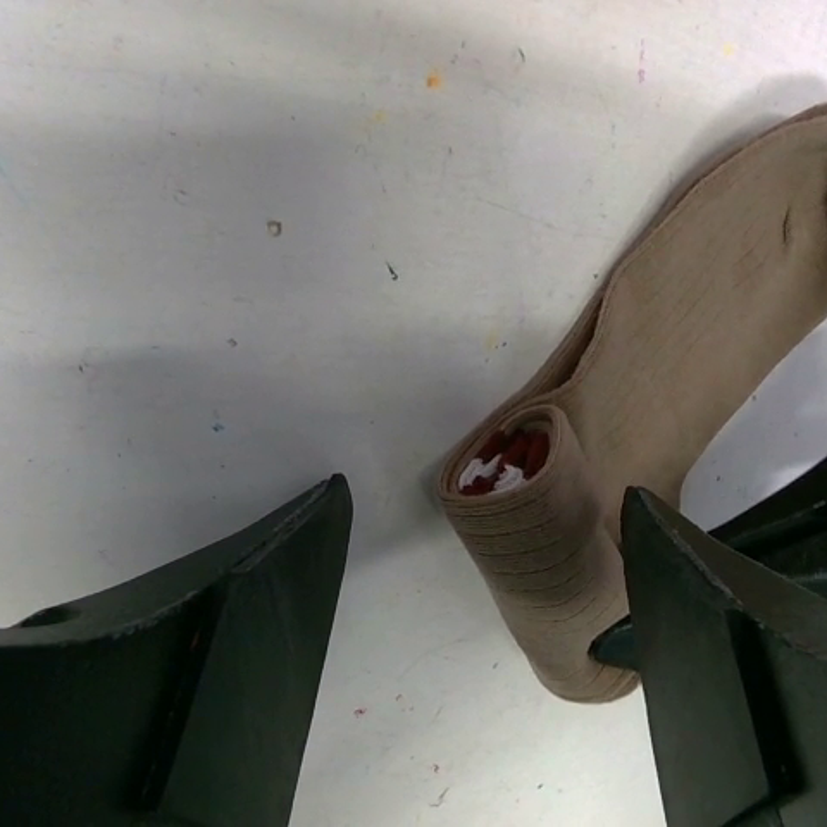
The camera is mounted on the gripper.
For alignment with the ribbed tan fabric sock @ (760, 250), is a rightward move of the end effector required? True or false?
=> true
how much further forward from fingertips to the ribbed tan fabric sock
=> 9.2 centimeters
